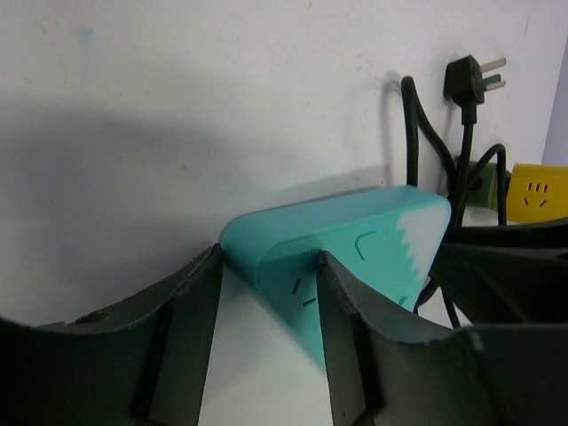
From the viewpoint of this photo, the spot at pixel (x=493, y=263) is 20 cm away.
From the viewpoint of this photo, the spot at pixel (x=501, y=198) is 33 cm away.
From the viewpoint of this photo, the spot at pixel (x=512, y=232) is 22 cm away.
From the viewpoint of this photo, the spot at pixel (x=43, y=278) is 11 cm away.
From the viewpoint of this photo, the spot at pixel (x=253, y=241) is 14 cm away.
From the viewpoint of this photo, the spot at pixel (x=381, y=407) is 6 cm away.
